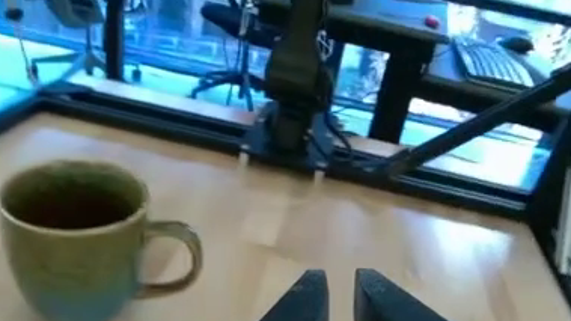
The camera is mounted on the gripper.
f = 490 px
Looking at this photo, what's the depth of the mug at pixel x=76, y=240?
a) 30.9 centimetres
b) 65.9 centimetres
a) 30.9 centimetres
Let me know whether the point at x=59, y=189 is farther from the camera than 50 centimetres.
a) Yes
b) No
b) No
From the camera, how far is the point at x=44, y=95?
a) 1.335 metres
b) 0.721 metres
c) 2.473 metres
b) 0.721 metres
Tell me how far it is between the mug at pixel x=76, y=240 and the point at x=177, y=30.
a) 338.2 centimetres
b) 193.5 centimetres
a) 338.2 centimetres
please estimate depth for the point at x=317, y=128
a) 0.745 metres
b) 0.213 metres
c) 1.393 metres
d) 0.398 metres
a) 0.745 metres
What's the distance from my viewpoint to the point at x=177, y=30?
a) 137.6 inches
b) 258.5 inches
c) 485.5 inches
a) 137.6 inches
